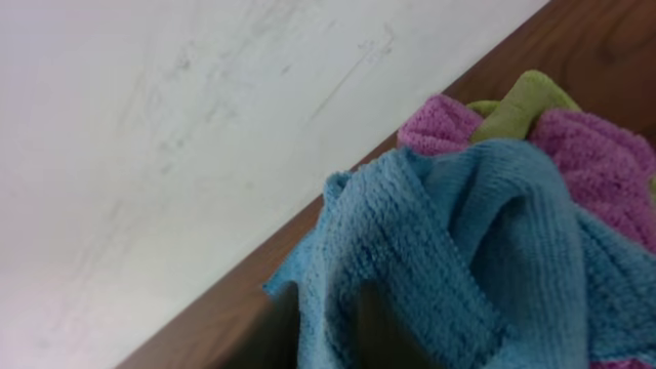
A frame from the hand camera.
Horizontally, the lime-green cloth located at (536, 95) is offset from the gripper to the right.
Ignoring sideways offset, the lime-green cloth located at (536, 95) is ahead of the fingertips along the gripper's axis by 0.113 meters.
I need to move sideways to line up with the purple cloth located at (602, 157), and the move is 0.122 meters right.
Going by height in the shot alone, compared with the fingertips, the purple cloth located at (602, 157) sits higher.
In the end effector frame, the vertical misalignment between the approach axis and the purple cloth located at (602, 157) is 0.021 meters up.
